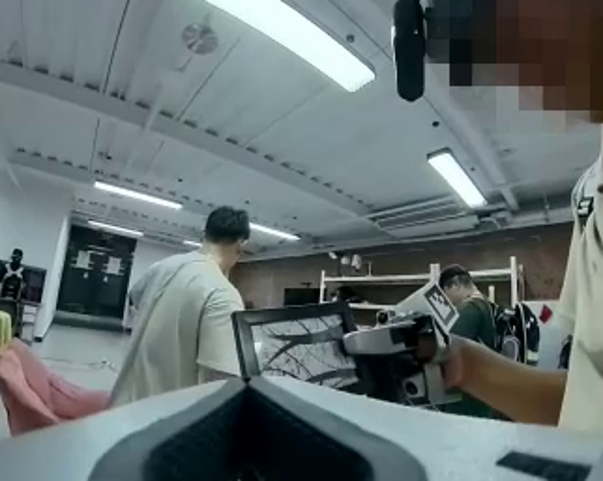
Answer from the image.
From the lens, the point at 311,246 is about 4.86 m away.
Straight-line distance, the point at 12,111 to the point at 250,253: 4.14 m.
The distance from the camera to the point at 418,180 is 3.43 m.
